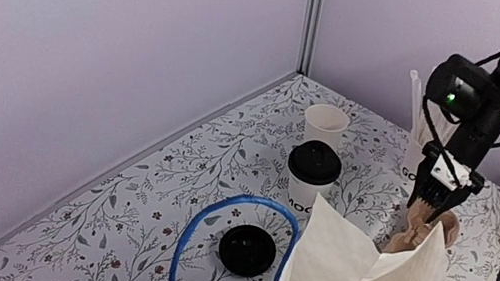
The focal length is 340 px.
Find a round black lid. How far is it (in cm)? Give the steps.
Pixel: (247, 248)
Edge pixels: (219, 251), (275, 251)
Apparent span = 275 - 219 = 56 px
Real span ~ 8.8 cm
Distance = focal length * real span / apparent span = 340 * 8.8 / 56 = 53.4 cm
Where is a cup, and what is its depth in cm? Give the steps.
Pixel: (314, 163)
Edge pixels: (288, 162), (328, 189)
Apparent span = sqrt((328 - 288)**2 + (189 - 162)**2) = 48 px
Real span ~ 7.8 cm
Distance = focal length * real span / apparent span = 340 * 7.8 / 48 = 55.2 cm
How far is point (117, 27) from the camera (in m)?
0.50
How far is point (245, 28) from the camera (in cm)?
76.2
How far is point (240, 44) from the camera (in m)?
0.77
